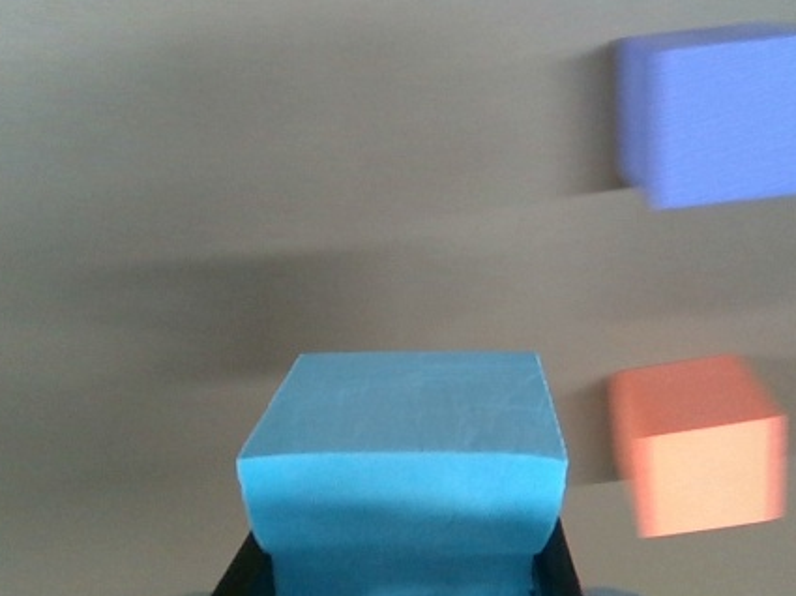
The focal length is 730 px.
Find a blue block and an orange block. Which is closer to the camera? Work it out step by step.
Blue block: at (723, 104), depth ≈ 26.6 cm
Orange block: at (699, 428), depth ≈ 33.5 cm
Comparison: 26.6 < 33.5
Closer: blue block
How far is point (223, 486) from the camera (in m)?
0.412
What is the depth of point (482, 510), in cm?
13.6
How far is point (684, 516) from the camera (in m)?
0.350
